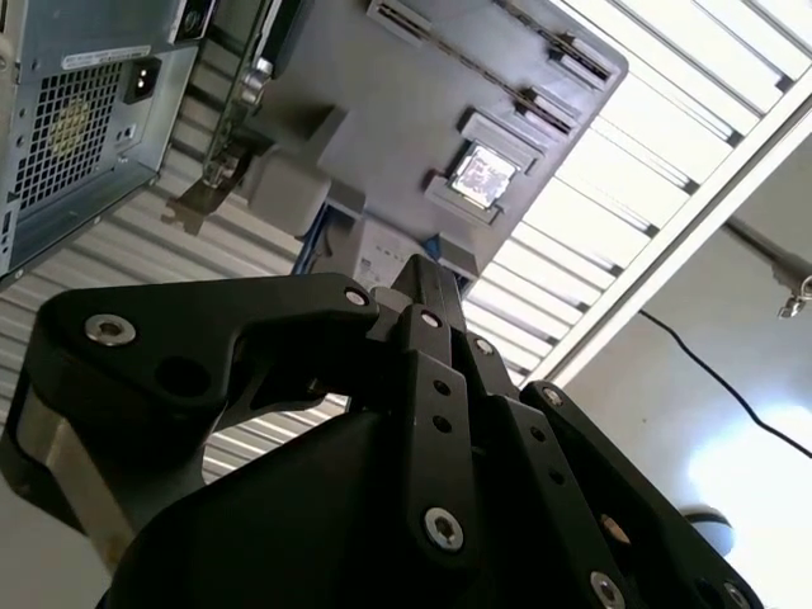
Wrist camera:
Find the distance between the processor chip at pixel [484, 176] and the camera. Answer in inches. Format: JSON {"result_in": 13.3}
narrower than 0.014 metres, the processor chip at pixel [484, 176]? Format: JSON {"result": false}
